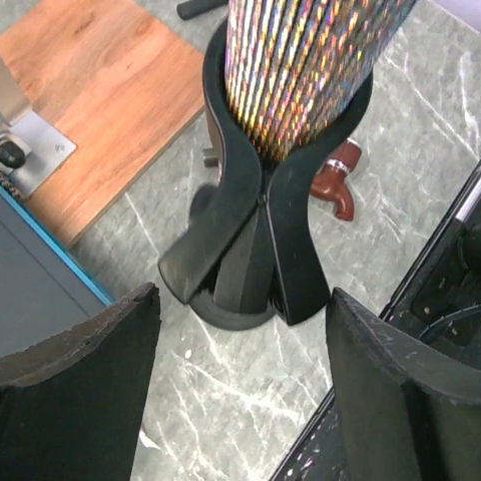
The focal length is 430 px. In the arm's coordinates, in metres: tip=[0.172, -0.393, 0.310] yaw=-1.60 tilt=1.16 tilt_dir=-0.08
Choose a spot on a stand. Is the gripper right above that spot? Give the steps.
Stand: pixel (280, 210)
Spot straight below the gripper: (243, 294)
Offset right in the picture ~ 0.007 m
Offset up in the picture ~ 0.018 m
Picture right, in the arm's axes = (cos(yaw), sin(yaw)) = (cos(-1.60), sin(-1.60)) = (-0.029, -1.000)
Picture up, in the arm's axes = (-sin(yaw), cos(yaw)) = (1.000, -0.029)
Move = offset right * picture right + offset up * picture up = 0.007 * (-0.029, -1.000) + 0.018 * (1.000, -0.029) = (0.018, -0.008) m
Target = tip + move = (0.172, -0.393) + (0.018, -0.008) = (0.190, -0.401) m
Distance to move = sqrt(0.018**2 + (-0.008)**2) = 0.01970 m
Lined up (within 0.02 m)? 0.01970 < 0.02, so yes
